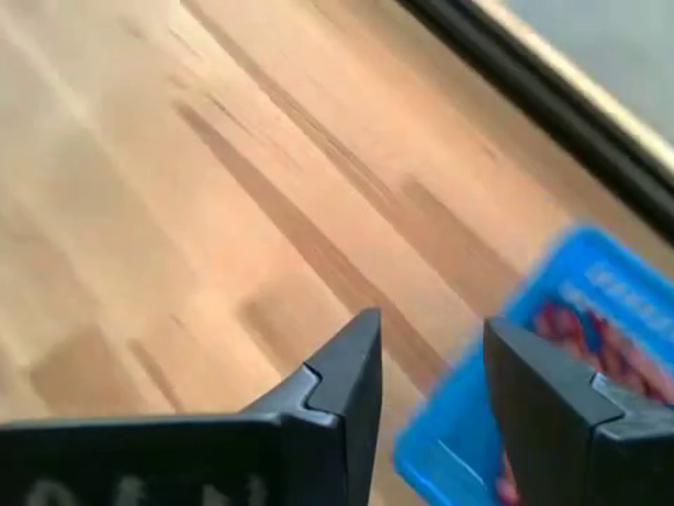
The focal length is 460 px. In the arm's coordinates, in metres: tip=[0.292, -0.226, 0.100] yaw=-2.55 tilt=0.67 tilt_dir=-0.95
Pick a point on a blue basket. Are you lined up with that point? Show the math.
Blue basket: pixel (594, 276)
Going straight down, the gripper lands at: (430, 363)
Error right in the image ≈ 0.063 m
Error up in the image ≈ 0.030 m
Image right, in the arm's axes = (cos(yaw), sin(yaw)) = (cos(-2.55), sin(-2.55)) = (-0.830, -0.558)
Image up, in the arm's axes = (-sin(yaw), cos(yaw)) = (0.558, -0.830)
Move = error right × image right + error up × image up = 0.063 × (-0.830, -0.558) + 0.030 × (0.558, -0.830) = (-0.036, -0.060) m
Target = tip + move = (0.292, -0.226) + (-0.036, -0.060) = (0.256, -0.286) m
Length of the move = √((-0.036)² + (-0.060)²) = 0.070 m
Lined up (within 0.02 m)? 0.070 ≥ 0.02, so no
